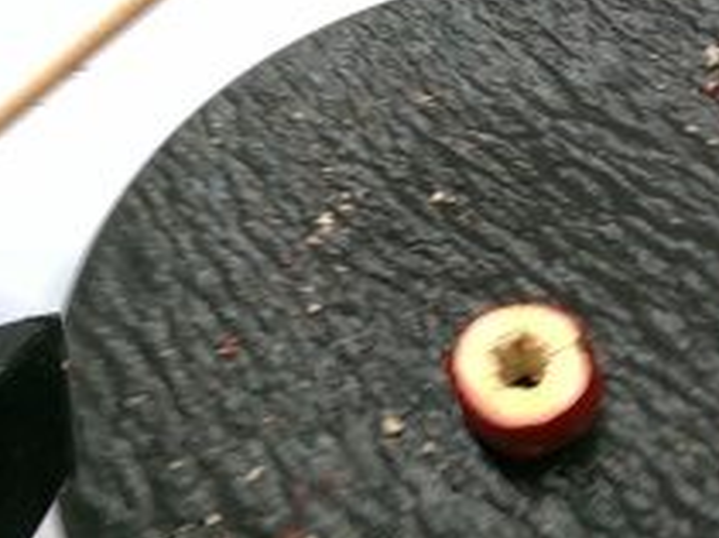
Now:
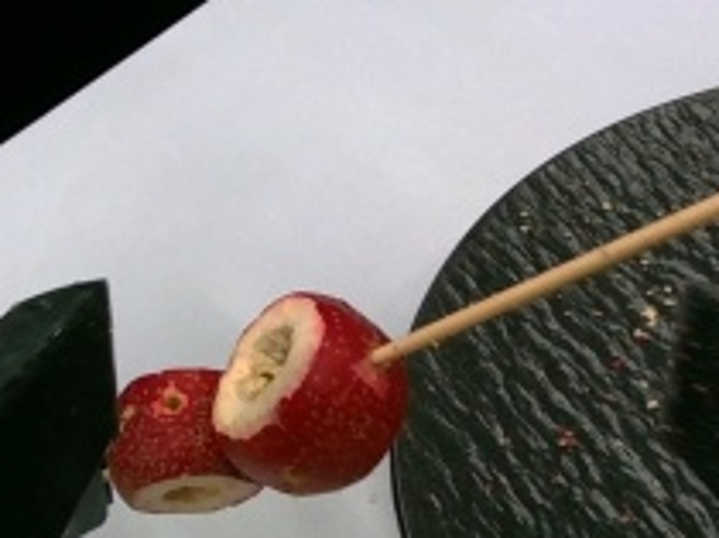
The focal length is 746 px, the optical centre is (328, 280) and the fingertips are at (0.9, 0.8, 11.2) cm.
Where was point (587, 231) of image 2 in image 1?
[276, 141]
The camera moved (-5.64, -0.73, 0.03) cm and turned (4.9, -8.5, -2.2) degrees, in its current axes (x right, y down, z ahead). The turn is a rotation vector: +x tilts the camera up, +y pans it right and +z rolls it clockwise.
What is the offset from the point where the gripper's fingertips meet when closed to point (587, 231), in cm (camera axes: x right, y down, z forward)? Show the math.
In image 1: (276, 141)
Lens distortion: small
With the camera's turn undone = (276, 141) rotated by (-4.9, 8.5, 2.2) degrees = (391, 206)
Parallax in x = 391 − 587 = -196 px
Pixels from centre = 391 − 328 = 63 px
Depth = (focal length × move right − pixels from centre × move ahead) ÷ parallax = (746 × (-5.64) − 63 × 0.03) ÷ (-196) = (-4207.44 − 1.89) ÷ (-196) = -4209.33 ÷ (-196) = 21.5 cm
Right of the camera = (x − centre x) × depth ÷ focal length = (587 − 328) × 21.5 ÷ 746 = 7.5 cm
Down from the camera = (y − centre y) × depth ÷ focal length = (231 − 280) × 21.5 ÷ 746 = -1.4 cm
Offset = (right, down, depth) − fingertips = (7.5, -1.4, 21.5) − (0.9, 0.8, 11.2) = (6.6, -2.2, 10.3) cm
Between the fingers? no
